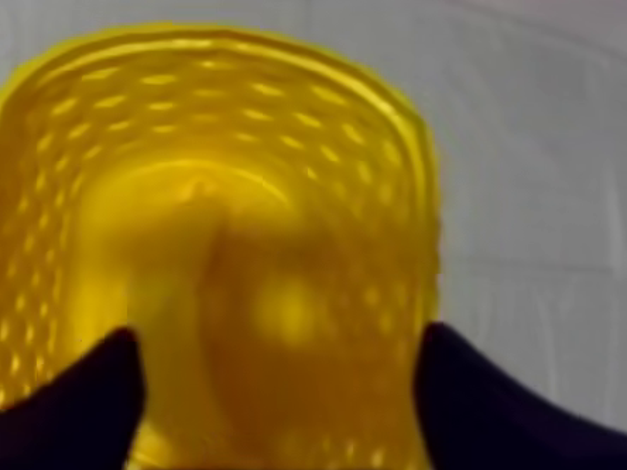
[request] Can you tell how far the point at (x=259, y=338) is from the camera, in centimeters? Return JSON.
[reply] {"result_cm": 29.0}
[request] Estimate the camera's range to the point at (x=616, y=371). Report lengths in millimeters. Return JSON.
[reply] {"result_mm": 340}
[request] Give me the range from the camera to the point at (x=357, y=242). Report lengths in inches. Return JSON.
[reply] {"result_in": 10.7}
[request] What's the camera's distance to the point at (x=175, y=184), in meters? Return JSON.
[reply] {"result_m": 0.299}
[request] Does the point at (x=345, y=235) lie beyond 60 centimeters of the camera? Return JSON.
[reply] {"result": false}
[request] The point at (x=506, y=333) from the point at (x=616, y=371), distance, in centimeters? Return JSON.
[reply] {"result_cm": 10.3}
